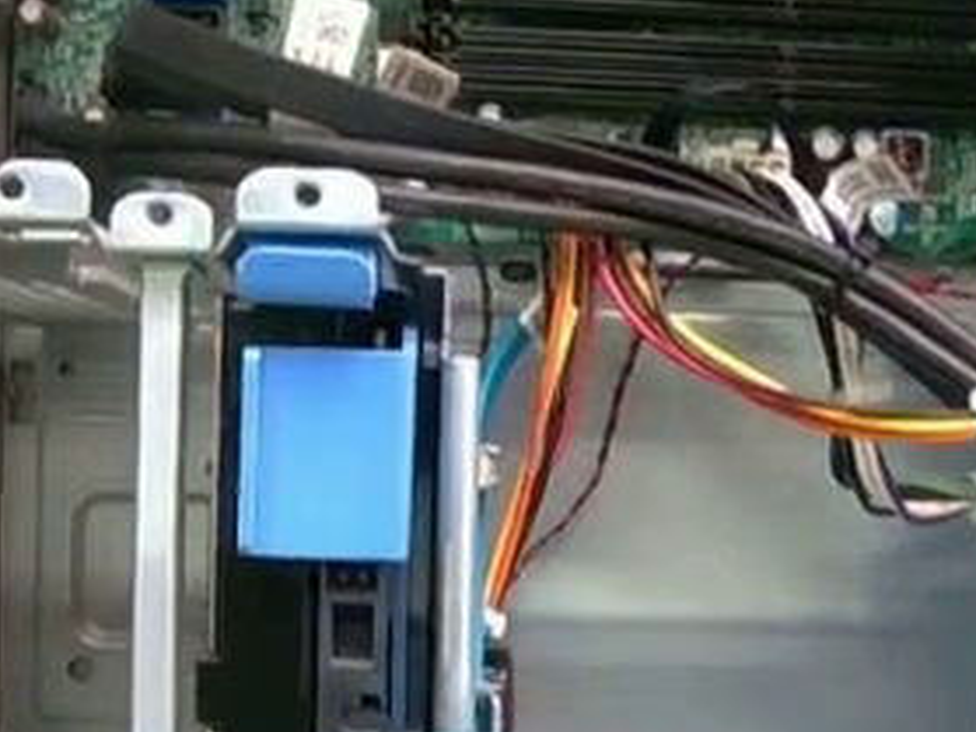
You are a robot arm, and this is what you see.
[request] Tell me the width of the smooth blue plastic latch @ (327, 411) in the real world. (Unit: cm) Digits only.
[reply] 2.1
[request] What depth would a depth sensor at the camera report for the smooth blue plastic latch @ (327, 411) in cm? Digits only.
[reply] 17.1
